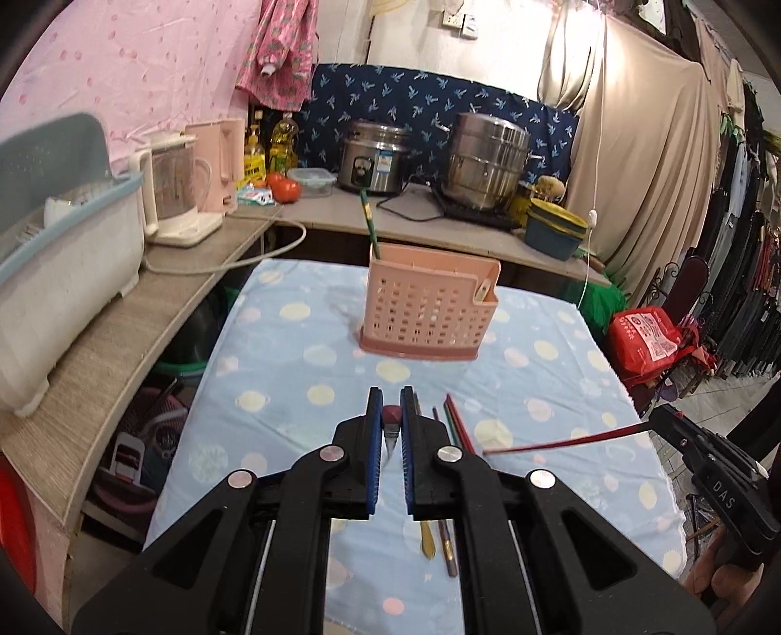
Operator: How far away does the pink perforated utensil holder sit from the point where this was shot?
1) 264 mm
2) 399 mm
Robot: 2)
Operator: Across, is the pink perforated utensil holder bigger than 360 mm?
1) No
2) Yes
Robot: 1)
